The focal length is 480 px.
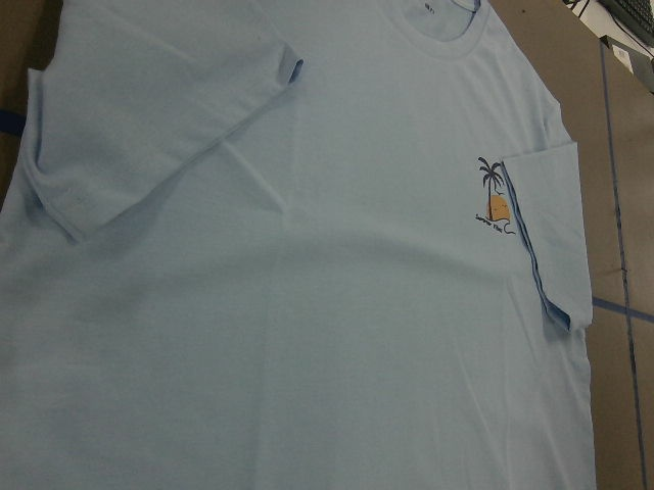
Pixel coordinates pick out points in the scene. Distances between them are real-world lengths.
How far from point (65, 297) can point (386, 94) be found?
0.27 meters

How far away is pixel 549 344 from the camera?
1.494 feet

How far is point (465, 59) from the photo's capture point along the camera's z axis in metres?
0.45

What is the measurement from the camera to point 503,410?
0.39 meters

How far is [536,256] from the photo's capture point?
18.21 inches

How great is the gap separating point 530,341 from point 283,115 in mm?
304

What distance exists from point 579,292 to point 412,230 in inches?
9.36

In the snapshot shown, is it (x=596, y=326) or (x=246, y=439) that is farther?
(x=596, y=326)

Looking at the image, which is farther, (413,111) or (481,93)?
(481,93)

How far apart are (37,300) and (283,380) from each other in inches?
5.15

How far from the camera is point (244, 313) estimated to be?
262 mm

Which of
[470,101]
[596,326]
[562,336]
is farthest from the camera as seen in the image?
[596,326]

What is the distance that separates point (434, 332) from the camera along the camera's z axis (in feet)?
1.17

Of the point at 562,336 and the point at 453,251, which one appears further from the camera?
the point at 562,336

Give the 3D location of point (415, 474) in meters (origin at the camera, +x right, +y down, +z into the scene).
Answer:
(0.059, 0.152, 0.319)

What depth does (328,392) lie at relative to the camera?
11.30 inches

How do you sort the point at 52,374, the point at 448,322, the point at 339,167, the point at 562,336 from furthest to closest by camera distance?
the point at 562,336, the point at 448,322, the point at 339,167, the point at 52,374

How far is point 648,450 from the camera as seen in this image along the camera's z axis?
21.91 inches

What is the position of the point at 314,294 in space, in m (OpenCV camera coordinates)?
(-0.008, 0.029, 0.293)

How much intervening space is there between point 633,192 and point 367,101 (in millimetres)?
513

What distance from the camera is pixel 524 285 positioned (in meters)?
0.45

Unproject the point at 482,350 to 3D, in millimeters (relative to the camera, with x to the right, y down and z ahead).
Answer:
(127, 84, 389)

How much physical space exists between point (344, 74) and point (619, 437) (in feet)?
1.59
